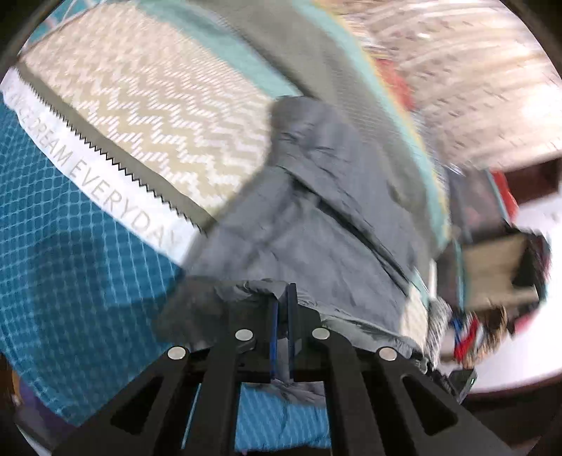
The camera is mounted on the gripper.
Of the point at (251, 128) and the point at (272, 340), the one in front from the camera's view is the point at (272, 340).
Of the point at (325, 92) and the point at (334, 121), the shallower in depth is the point at (334, 121).
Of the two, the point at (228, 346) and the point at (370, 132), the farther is the point at (370, 132).
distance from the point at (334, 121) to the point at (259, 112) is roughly 14 cm
